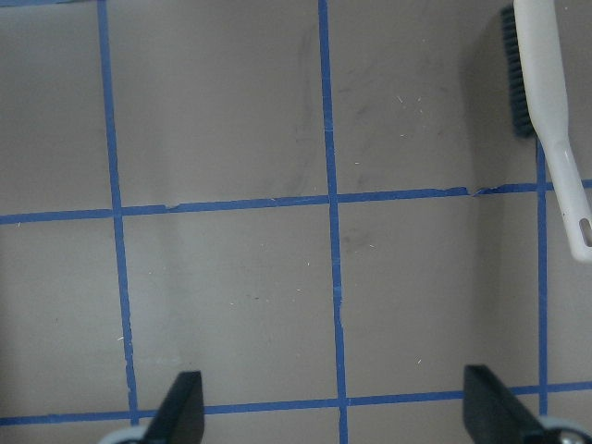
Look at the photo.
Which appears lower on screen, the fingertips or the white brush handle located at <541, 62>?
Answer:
the fingertips
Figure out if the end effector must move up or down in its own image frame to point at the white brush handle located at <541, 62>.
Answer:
up
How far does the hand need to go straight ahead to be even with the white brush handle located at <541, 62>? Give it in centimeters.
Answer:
28.6
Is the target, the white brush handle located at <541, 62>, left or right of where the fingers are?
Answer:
right
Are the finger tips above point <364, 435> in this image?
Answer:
yes
